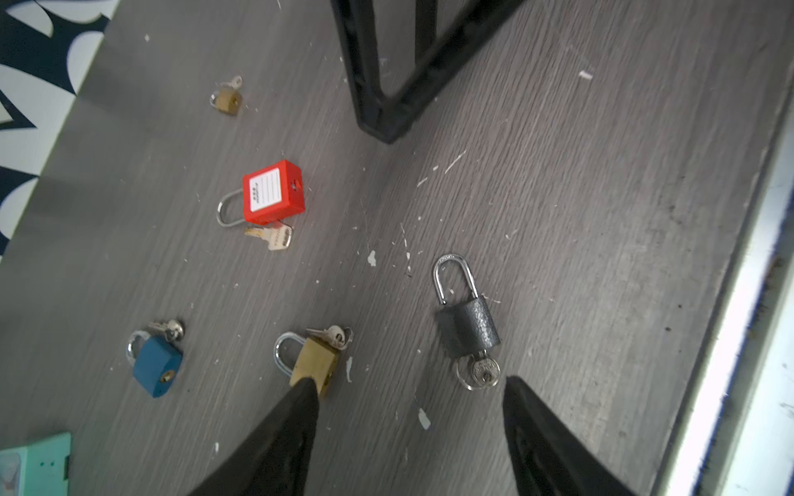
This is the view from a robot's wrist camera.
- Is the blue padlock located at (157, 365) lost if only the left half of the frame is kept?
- No.
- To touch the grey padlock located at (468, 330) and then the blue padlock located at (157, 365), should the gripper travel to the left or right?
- Left.
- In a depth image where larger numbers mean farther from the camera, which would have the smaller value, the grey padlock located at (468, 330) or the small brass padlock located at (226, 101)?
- The grey padlock.
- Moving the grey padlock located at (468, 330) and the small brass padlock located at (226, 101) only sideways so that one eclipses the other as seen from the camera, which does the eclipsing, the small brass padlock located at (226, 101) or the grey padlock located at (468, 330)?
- The grey padlock.
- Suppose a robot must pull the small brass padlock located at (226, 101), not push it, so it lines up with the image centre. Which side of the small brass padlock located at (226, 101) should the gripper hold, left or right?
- Right.
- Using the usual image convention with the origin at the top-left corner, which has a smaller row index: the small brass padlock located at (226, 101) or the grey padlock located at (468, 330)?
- The small brass padlock.
